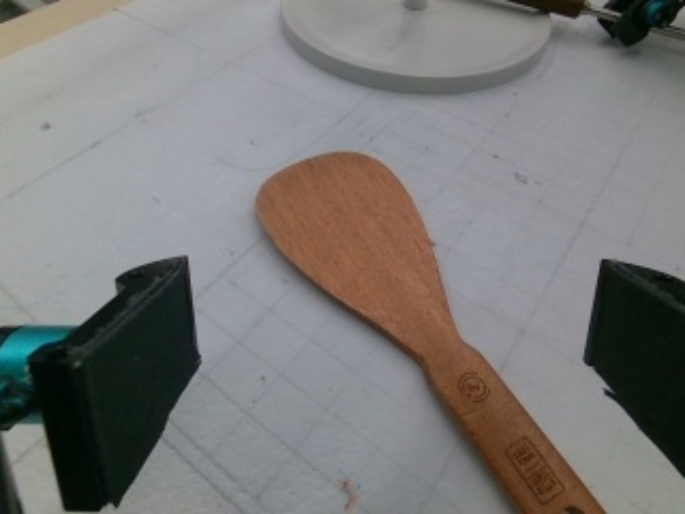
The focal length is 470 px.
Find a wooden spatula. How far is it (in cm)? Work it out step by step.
Position in the image: (337, 210)
Edge pixels: (293, 166), (562, 457)
Span in pixels = √((562 − 293)² + (457 − 166)²) = 396 px
Actual span ≈ 18.0 cm
Depth = focal length × actual span / span in pixels = 470 × 18.0 / 396 = 21.4 cm
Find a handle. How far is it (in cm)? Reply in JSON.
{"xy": [544, 487], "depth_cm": 15.8}
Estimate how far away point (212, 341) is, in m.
0.20
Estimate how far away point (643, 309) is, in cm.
8.2
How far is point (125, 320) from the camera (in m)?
0.07
